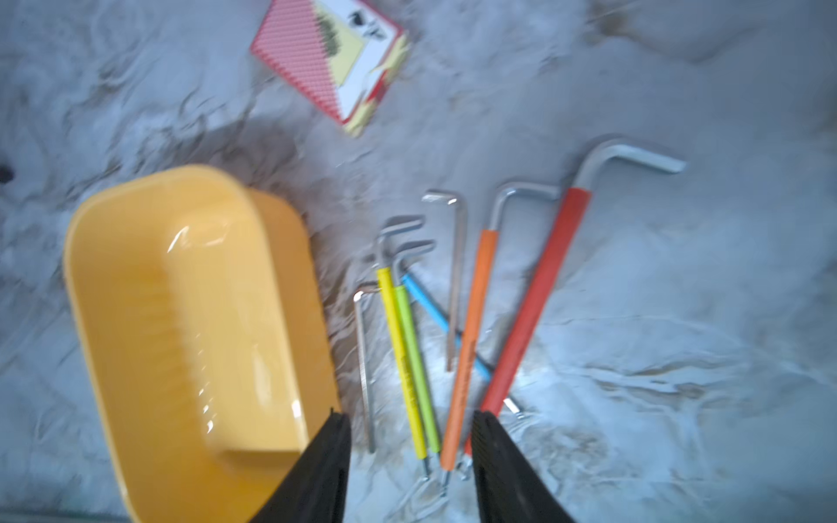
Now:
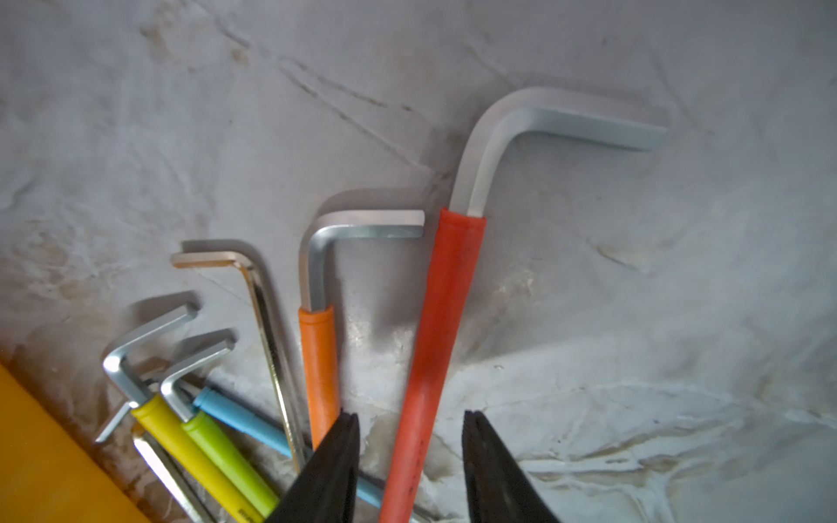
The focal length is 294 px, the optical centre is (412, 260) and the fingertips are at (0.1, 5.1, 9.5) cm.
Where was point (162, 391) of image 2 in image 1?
[394, 263]
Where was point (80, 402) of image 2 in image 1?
[330, 272]
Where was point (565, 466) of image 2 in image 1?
[620, 379]
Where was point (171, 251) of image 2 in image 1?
[420, 193]
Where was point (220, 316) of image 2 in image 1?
[431, 231]
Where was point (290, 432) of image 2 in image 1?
[448, 314]
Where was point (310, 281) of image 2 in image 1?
[492, 213]
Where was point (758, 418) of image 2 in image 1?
[761, 363]
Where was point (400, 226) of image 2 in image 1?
[546, 192]
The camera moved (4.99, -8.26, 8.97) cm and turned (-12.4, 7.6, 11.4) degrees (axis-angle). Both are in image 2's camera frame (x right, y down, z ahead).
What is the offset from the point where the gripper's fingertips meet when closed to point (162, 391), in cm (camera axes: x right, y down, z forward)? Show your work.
Match in image 1: (394, 263)
Lens distortion: small
With the camera's turn undone = (394, 263) rotated by (12.4, -7.6, -11.4) degrees = (348, 206)
Disparity in x = 348 - 162 = 186 px
Pixels from centre = 348 - 412 = -64 px
Depth = (focal length × move right - pixels from centre × move ahead) / disparity = (294 × 4.99 - (-64) × 8.97) / 186 = (1467.06 - (-574.08)) / 186 = 2041.14 / 186 = 11.0 cm
Right of the camera ≈ -9.4 cm
Down from the camera ≈ 4.6 cm
From the fingertips = (right, down, depth) - fingertips = (-9.4, 4.6, 11.0) - (0.1, 5.1, 9.5) = (-9.5, -0.5, 1.5) cm
Between the fingers? no
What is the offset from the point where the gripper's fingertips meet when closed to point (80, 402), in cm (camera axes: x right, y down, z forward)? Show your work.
Match in image 1: (330, 272)
Lens distortion: small
With the camera's turn undone = (330, 272) rotated by (12.4, -7.6, -11.4) degrees = (283, 228)
Disparity in x = 283 - 80 = 203 px
Pixels from centre = 283 - 412 = -129 px
Depth = (focal length × move right - pixels from centre × move ahead) / disparity = (294 × 4.99 - (-129) × 8.97) / 203 = (1467.06 - (-1157.13)) / 203 = 2624.19 / 203 = 12.9 cm
Right of the camera ≈ -14.7 cm
Down from the camera ≈ 5.9 cm
From the fingertips = (right, down, depth) - fingertips = (-14.7, 5.9, 12.9) - (0.1, 5.1, 9.5) = (-14.8, 0.8, 3.4) cm
Between the fingers? no
